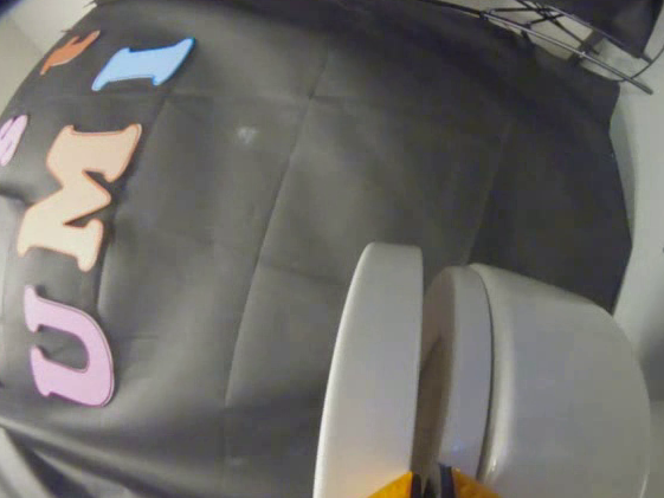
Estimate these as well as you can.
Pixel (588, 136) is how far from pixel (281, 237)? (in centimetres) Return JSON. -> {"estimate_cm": 66.6}
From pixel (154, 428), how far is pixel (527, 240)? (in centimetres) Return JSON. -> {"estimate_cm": 91.7}
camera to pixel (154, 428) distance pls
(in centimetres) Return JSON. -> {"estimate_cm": 75.2}
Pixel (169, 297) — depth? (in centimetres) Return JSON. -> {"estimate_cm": 76.5}
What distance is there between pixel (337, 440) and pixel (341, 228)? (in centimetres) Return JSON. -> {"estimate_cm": 57.5}
